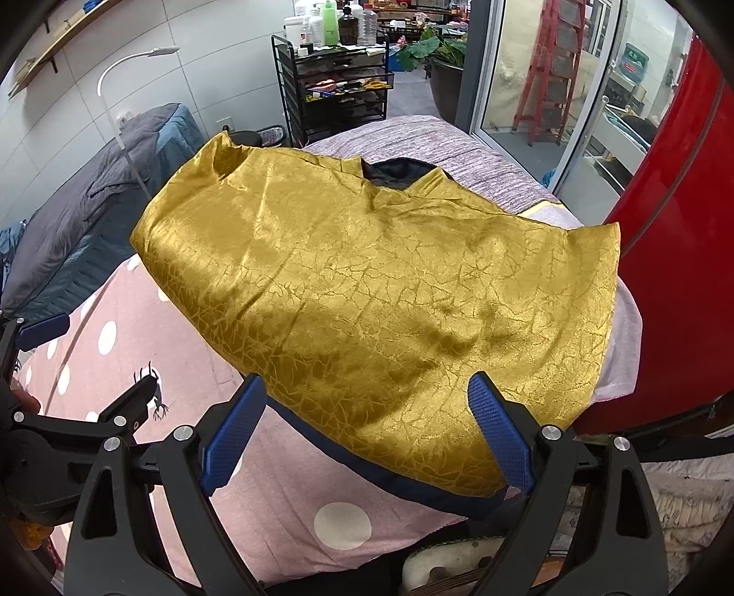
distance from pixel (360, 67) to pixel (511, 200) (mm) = 777
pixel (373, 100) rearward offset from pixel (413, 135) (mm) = 507
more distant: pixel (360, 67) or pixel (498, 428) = pixel (360, 67)
